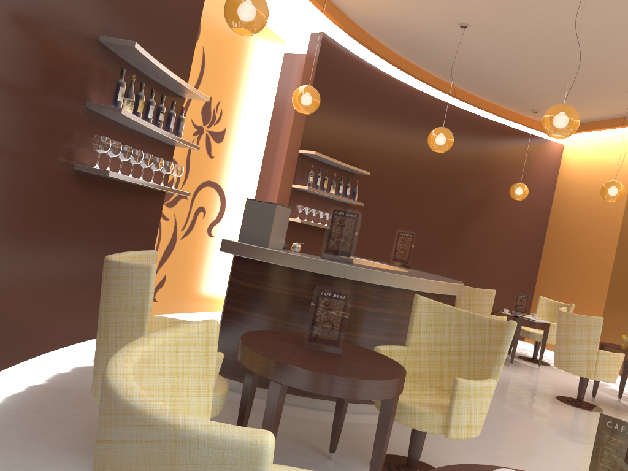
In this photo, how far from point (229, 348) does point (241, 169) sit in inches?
140

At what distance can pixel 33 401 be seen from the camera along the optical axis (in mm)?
3143

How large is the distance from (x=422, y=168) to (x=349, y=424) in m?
5.62

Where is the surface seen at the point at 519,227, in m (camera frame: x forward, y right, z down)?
(9.79, 3.70, -0.15)

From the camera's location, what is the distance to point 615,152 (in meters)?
8.97

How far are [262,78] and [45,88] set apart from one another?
4392 millimetres

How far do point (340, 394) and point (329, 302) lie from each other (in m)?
0.57

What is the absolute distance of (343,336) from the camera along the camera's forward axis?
2853 millimetres

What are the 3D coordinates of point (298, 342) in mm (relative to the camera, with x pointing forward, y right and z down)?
(2942, -85, 579)

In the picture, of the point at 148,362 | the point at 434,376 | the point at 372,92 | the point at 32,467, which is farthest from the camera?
the point at 372,92

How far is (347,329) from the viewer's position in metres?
4.01

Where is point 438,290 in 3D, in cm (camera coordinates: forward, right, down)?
(434, 99, 44)

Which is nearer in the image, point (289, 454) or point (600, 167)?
point (289, 454)

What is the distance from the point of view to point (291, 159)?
6938mm

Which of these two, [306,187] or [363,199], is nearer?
[306,187]

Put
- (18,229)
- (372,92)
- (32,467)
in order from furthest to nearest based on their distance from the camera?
(372,92) → (18,229) → (32,467)

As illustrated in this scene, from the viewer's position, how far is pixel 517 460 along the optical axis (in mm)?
3800

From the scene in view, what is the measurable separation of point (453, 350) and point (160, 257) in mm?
3775

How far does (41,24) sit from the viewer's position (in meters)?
2.91

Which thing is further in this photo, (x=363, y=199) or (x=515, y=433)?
(x=363, y=199)

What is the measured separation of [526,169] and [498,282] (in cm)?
208

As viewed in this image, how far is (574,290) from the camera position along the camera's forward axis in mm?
9203

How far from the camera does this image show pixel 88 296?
414 centimetres
